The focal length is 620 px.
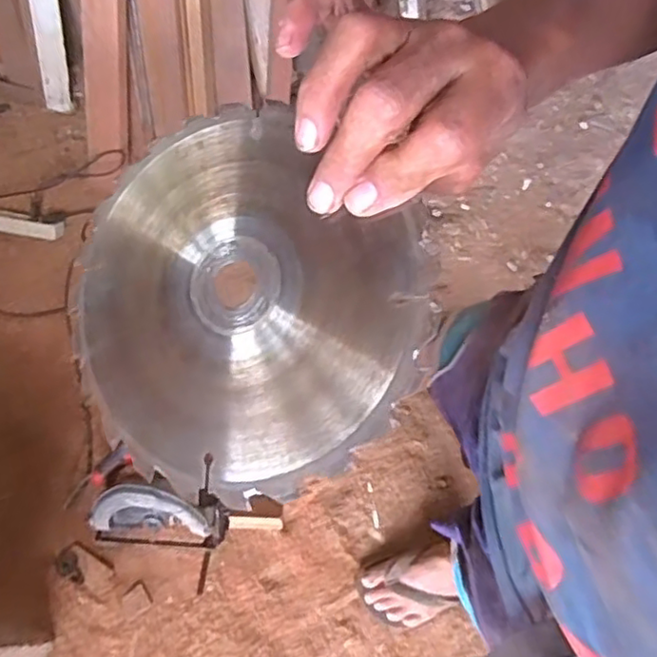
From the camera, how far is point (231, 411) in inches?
10.62

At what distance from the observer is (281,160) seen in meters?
0.28

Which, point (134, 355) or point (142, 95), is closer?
point (134, 355)

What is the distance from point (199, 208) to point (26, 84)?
70.60 inches

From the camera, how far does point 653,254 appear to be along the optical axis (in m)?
0.29

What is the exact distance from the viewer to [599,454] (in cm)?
35.4

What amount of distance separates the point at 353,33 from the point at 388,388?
0.14 metres

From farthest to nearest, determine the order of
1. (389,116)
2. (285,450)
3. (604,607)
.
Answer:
(604,607) → (285,450) → (389,116)

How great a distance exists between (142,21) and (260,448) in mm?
1384

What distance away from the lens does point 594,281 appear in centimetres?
33.6

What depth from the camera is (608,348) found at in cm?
33.4

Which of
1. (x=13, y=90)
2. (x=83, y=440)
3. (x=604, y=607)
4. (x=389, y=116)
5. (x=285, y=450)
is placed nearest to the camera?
(x=389, y=116)

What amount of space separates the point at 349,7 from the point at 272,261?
0.387 feet

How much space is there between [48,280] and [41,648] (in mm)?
750

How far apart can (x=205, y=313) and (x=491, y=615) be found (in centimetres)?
44.6

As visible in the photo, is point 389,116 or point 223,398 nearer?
point 389,116

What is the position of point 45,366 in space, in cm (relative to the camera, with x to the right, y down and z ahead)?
(-67.0, 7.9, 145.8)

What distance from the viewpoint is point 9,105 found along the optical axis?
5.614 feet

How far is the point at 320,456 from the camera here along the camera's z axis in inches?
10.17

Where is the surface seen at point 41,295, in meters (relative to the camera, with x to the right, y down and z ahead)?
(-0.714, -0.087, 1.495)

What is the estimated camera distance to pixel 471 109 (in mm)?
232

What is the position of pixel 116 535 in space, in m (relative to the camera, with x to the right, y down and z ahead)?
(-0.408, 0.369, 1.257)

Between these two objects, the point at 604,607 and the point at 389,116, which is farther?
the point at 604,607
